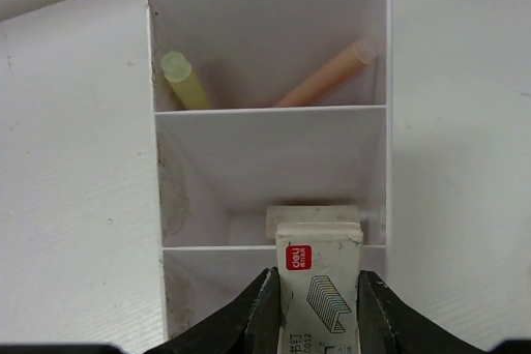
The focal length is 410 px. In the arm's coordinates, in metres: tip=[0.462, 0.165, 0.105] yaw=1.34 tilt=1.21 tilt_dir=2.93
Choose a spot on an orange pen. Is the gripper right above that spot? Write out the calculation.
Orange pen: at (327, 71)
Where the gripper would land: (318, 279)
Error right in the picture ≈ 0.003 m
Error up in the picture ≈ 0.099 m
Picture right, in the arm's axes = (cos(yaw), sin(yaw)) = (cos(1.34), sin(1.34)) = (0.229, 0.973)
Picture up, in the arm's axes = (-sin(yaw), cos(yaw)) = (-0.973, 0.229)
Move = error right × picture right + error up × picture up = 0.003 × (0.229, 0.973) + 0.099 × (-0.973, 0.229) = (-0.096, 0.026) m
Goal = tip + move = (0.462, 0.165) + (-0.096, 0.026) = (0.366, 0.191) m
Distance to move = √((-0.096)² + 0.026²) = 0.099 m
Lined up (within 0.02 m)? 0.099 ≥ 0.02, so no
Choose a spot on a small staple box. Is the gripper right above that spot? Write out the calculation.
Small staple box: at (320, 328)
Where the gripper would land: (318, 279)
Error right in the picture ≈ 0.001 m
Error up in the picture ≈ -0.017 m
Picture right, in the arm's axes = (cos(yaw), sin(yaw)) = (cos(1.34), sin(1.34)) = (0.229, 0.973)
Picture up, in the arm's axes = (-sin(yaw), cos(yaw)) = (-0.973, 0.229)
Move = error right × picture right + error up × picture up = 0.001 × (0.229, 0.973) + (-0.017) × (-0.973, 0.229) = (0.017, -0.003) m
Goal = tip + move = (0.462, 0.165) + (0.017, -0.003) = (0.479, 0.162) m
Distance to move = √(0.017² + (-0.003)²) = 0.017 m
Lined up (within 0.02 m)? 0.017 < 0.02, so yes
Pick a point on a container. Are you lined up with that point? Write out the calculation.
Container: at (269, 28)
Where the gripper would land: (318, 279)
Error right in the picture ≈ -0.021 m
Error up in the picture ≈ 0.109 m
Picture right, in the arm's axes = (cos(yaw), sin(yaw)) = (cos(1.34), sin(1.34)) = (0.229, 0.973)
Picture up, in the arm's axes = (-sin(yaw), cos(yaw)) = (-0.973, 0.229)
Move = error right × picture right + error up × picture up = -0.021 × (0.229, 0.973) + 0.109 × (-0.973, 0.229) = (-0.111, 0.005) m
Goal = tip + move = (0.462, 0.165) + (-0.111, 0.005) = (0.351, 0.170) m
Distance to move = √((-0.111)² + 0.005²) = 0.111 m
Lined up (within 0.02 m)? 0.111 ≥ 0.02, so no
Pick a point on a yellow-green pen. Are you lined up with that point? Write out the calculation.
Yellow-green pen: at (181, 79)
Where the gripper would land: (318, 279)
Error right in the picture ≈ -0.056 m
Error up in the picture ≈ 0.079 m
Picture right, in the arm's axes = (cos(yaw), sin(yaw)) = (cos(1.34), sin(1.34)) = (0.229, 0.973)
Picture up, in the arm's axes = (-sin(yaw), cos(yaw)) = (-0.973, 0.229)
Move = error right × picture right + error up × picture up = -0.056 × (0.229, 0.973) + 0.079 × (-0.973, 0.229) = (-0.090, -0.036) m
Goal = tip + move = (0.462, 0.165) + (-0.090, -0.036) = (0.372, 0.129) m
Distance to move = √((-0.090)² + (-0.036)²) = 0.097 m
Lined up (within 0.02 m)? 0.097 ≥ 0.02, so no
